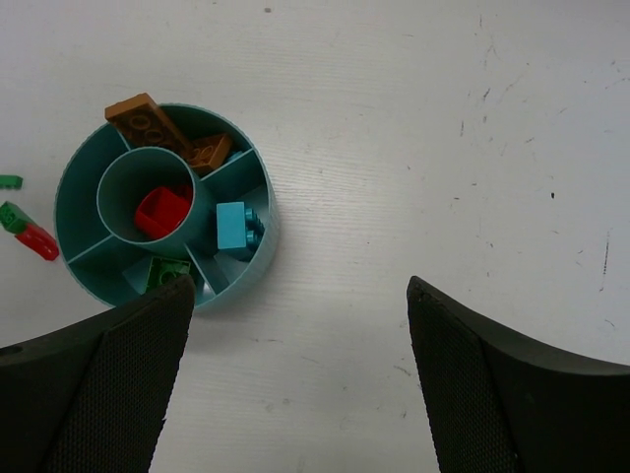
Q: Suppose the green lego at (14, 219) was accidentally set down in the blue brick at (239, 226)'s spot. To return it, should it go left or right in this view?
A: Left
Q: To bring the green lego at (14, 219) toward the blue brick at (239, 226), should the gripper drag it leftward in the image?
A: No
